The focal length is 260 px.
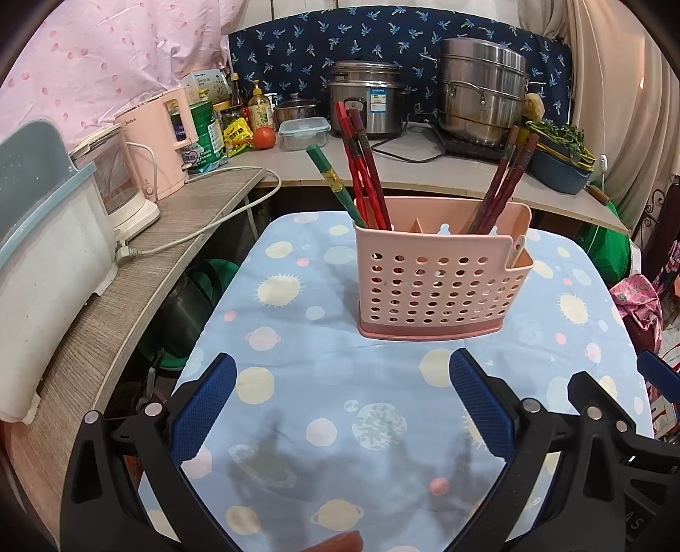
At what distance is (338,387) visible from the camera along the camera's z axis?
0.25m

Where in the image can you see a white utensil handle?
(517, 251)

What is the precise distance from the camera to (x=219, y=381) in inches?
3.61

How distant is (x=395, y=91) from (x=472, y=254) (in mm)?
699

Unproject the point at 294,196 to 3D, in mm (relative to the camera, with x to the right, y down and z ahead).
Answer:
(-119, -205, 652)

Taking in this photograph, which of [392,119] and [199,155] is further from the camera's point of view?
[392,119]

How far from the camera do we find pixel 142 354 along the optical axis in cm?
45.7

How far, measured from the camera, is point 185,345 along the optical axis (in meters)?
0.49

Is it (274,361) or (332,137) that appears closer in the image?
(274,361)

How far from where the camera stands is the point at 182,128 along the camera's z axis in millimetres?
473

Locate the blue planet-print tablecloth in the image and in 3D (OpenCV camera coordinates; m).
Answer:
[323, 323], at (-0.021, 0.058, 0.315)

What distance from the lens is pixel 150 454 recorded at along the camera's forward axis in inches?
1.67

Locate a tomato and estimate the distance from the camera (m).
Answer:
(264, 137), 0.708 m

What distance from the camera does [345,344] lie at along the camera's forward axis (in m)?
0.29

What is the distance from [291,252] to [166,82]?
2.606 feet

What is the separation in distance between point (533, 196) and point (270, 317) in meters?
0.63

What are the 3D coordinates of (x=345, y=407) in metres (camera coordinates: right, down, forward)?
(0.005, 0.131, 0.237)

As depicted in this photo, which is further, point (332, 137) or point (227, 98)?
point (227, 98)

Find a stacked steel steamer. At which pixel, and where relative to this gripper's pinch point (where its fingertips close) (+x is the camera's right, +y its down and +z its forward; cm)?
(483, 89), offset (36.9, -51.6, 34.3)

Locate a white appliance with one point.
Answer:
(38, 255)

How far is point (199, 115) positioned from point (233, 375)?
0.71 metres

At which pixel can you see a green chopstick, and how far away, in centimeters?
(334,183), 16.9 centimeters

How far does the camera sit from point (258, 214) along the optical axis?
2.249 ft
